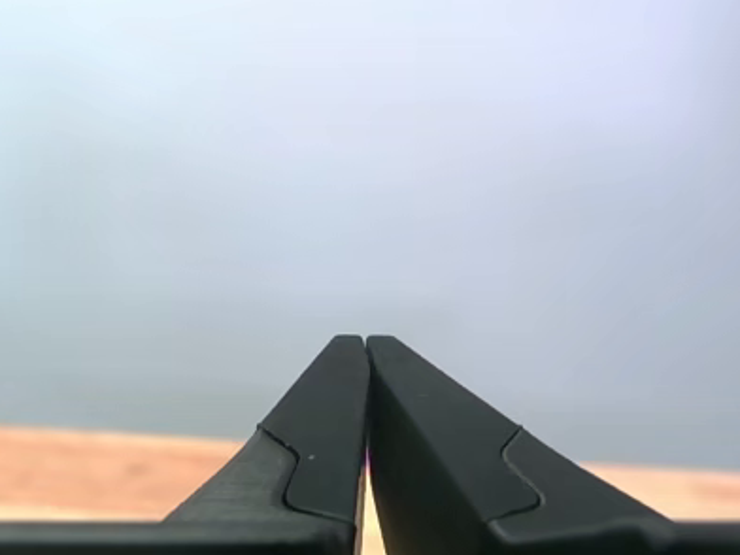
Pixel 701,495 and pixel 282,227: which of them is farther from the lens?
pixel 282,227
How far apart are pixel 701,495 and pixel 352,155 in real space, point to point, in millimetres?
605
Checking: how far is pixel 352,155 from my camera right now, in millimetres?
982
